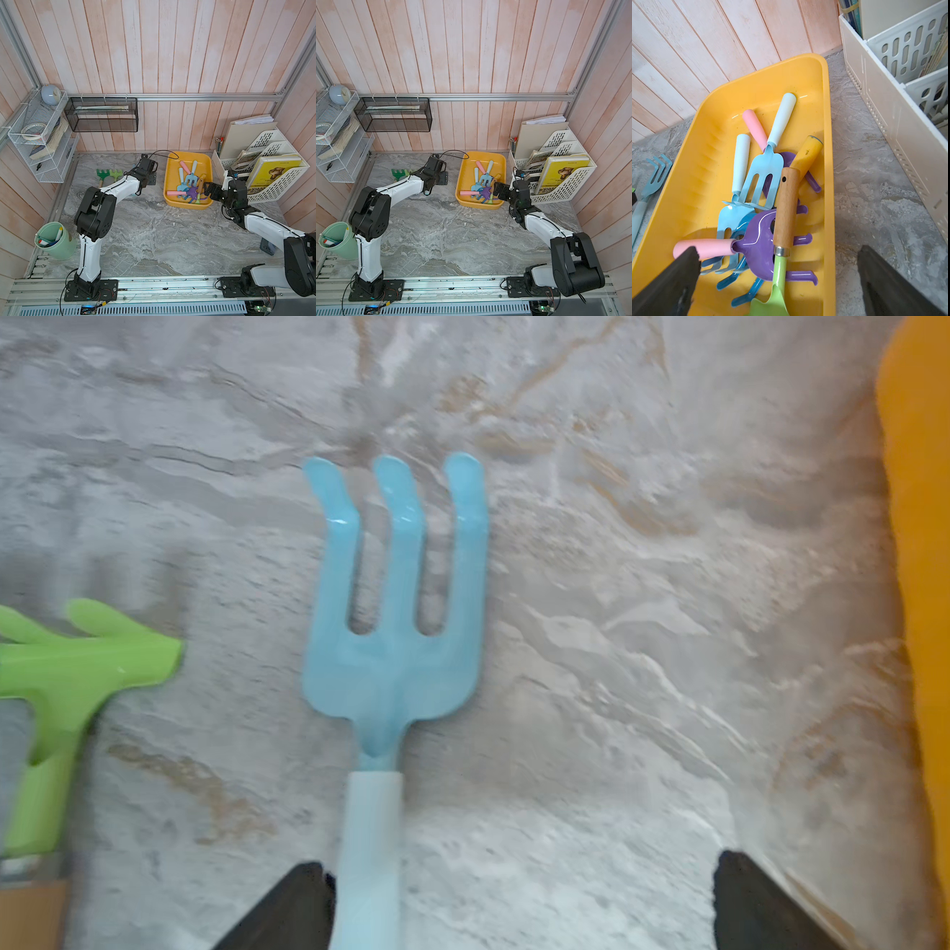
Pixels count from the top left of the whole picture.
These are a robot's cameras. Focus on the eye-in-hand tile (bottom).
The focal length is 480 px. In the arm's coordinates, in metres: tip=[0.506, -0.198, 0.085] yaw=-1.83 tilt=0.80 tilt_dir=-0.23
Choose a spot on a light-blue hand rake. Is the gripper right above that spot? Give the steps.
Light-blue hand rake: at (394, 608)
Where the gripper would land: (529, 835)
Error right in the image ≈ -0.049 m
Error up in the image ≈ 0.074 m
Image right, in the arm's axes = (cos(yaw), sin(yaw)) = (cos(-1.83), sin(-1.83)) = (-0.256, -0.967)
Image up, in the arm's axes = (-sin(yaw), cos(yaw)) = (0.967, -0.256)
Move = error right * image right + error up * image up = -0.049 * (-0.256, -0.967) + 0.074 * (0.967, -0.256) = (0.084, 0.028) m
Goal = tip + move = (0.506, -0.198) + (0.084, 0.028) = (0.590, -0.170) m
Distance to move = sqrt(0.084^2 + 0.028^2) = 0.089 m
Lined up (within 0.02 m)? 0.089 >= 0.02, so no
